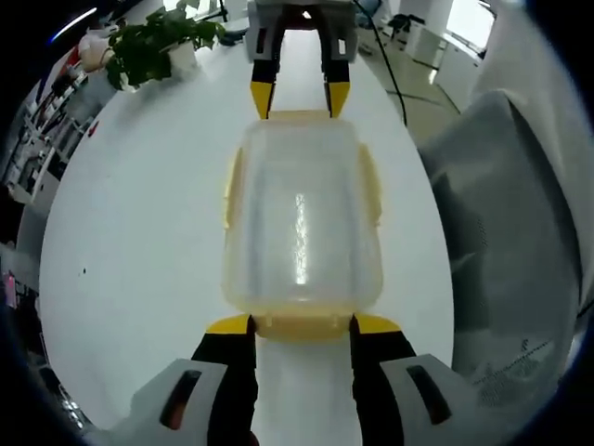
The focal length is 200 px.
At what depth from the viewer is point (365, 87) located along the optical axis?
1.036ft

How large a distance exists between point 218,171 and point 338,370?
10.85 inches

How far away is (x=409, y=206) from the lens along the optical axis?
21.8cm

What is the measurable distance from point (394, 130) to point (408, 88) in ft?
7.388

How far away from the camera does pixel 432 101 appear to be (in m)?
1.579

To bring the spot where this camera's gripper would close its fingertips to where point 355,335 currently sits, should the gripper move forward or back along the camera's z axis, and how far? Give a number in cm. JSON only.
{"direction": "back", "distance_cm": 4.3}

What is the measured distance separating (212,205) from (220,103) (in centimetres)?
22.8

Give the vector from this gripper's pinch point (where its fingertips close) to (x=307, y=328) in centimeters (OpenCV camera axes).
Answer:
(0.6, 1.5, -1.2)

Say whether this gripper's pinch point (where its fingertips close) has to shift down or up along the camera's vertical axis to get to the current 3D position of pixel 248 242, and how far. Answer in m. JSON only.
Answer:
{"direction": "up", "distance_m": 0.031}

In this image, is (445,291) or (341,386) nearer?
(341,386)

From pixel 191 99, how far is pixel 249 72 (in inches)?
5.89

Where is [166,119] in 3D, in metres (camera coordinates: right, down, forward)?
(-0.289, -0.223, 0.302)

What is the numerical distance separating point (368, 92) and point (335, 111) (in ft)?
0.717

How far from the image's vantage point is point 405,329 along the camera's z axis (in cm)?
16.7

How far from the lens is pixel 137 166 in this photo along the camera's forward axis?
25.8cm

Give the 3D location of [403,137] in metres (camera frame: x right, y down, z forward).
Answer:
(0.160, -0.136, 0.261)

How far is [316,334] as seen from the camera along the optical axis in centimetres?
11.3

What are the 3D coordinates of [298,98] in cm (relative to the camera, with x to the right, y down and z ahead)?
(-0.7, -21.9, 29.6)

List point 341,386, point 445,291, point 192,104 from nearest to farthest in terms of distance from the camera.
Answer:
point 341,386
point 445,291
point 192,104

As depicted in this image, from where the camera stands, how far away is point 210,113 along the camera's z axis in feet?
0.960

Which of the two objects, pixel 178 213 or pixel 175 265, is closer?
pixel 175 265

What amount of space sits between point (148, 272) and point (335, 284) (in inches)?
9.07

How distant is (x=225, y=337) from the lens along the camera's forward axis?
7.5cm

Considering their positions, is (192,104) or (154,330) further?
(192,104)

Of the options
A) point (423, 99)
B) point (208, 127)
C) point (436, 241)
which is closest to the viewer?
point (436, 241)

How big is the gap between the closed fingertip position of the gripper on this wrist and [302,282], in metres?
0.053

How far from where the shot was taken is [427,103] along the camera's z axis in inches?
61.10
